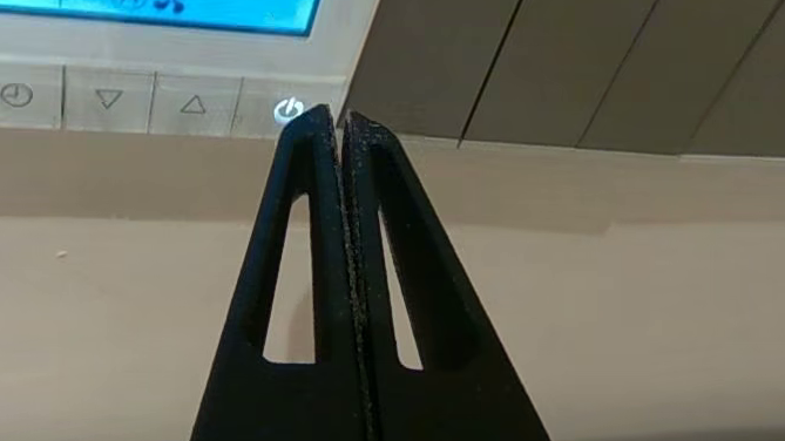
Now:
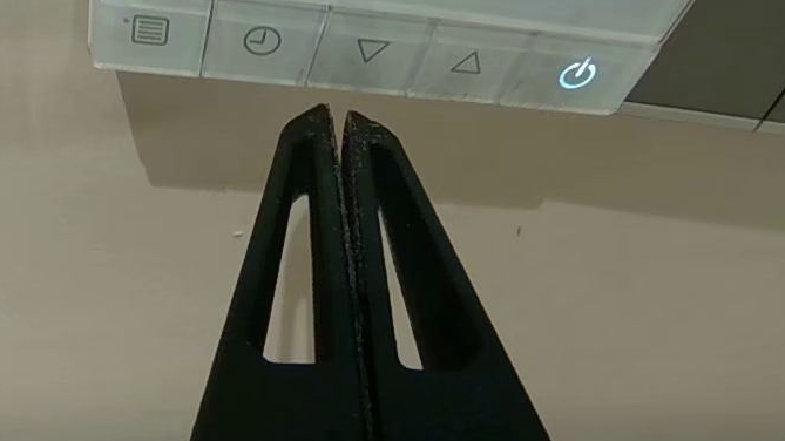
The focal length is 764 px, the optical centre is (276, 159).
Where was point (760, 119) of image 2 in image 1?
[459, 138]
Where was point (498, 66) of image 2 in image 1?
[219, 106]
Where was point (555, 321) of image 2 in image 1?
hidden
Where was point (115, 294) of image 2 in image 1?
out of view
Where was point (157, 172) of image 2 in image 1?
out of view
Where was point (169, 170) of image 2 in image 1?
out of view
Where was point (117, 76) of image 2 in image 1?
out of view
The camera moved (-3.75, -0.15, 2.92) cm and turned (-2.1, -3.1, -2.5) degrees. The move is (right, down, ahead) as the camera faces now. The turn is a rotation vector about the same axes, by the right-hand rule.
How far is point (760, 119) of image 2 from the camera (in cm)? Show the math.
In image 1: (459, 138)
Lens distortion: small
With the camera's turn undone = (459, 138) rotated by (2.1, 3.1, 2.5) degrees = (505, 118)
Shift in x = 505 - 760 = -255 px
Pixels from centre = 505 - 276 = 229 px
Depth = (focal length * move right - pixels from centre * move ahead) / shift = (764 * (-3.75) - 229 * 2.92) / (-255) = (-2865 - 668.68) / (-255) = -3533.68 / (-255) = 13.9 cm
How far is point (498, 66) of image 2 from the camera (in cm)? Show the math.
In image 1: (219, 106)
Lens distortion: small
With the camera's turn undone = (219, 106) rotated by (2.1, 3.1, 2.5) degrees = (263, 76)
Shift in x = 263 - 498 = -235 px
Pixels from centre = 263 - 276 = -13 px
Depth = (focal length * move right - pixels from centre * move ahead) / shift = (764 * (-3.75) - (-13) * 2.92) / (-235) = (-2865 - (-37.96)) / (-235) = -2827.04 / (-235) = 12.0 cm
